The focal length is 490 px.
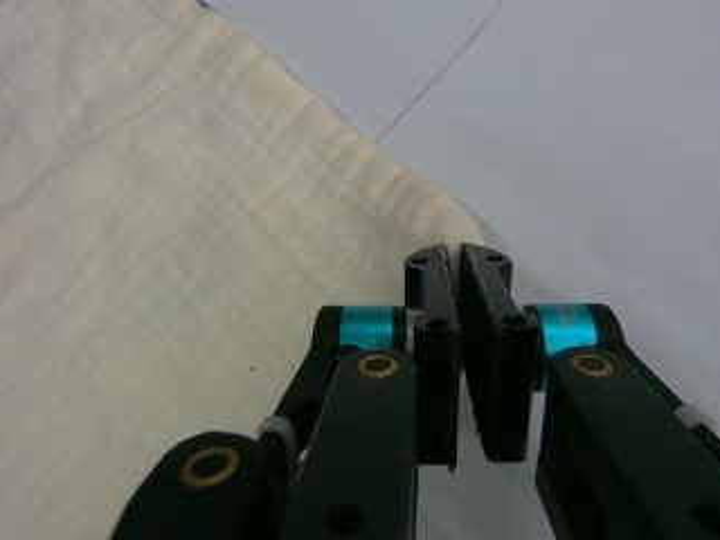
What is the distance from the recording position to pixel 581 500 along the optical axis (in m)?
0.06

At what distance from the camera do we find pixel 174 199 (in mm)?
162

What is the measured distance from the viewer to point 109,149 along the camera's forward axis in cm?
18.0

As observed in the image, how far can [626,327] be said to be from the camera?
10.7 cm

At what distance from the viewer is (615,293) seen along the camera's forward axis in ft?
0.36

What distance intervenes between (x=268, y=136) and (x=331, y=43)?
1.61 inches

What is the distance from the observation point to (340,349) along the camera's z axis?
0.08 m

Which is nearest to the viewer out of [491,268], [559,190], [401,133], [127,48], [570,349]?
[570,349]

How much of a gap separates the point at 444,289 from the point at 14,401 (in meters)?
0.13

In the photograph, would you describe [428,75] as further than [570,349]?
Yes

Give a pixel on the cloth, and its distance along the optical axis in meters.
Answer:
(95, 226), 0.167 meters

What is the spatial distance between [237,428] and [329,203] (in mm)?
66

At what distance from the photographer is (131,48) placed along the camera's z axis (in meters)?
0.20

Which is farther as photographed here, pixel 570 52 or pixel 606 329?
pixel 570 52

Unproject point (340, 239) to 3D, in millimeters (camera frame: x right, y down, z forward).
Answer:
(-5, -9, 139)

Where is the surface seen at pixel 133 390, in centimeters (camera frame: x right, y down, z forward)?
(-6.1, 3.3, 13.9)

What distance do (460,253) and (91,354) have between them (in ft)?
0.36

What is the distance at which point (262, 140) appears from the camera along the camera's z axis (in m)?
0.16
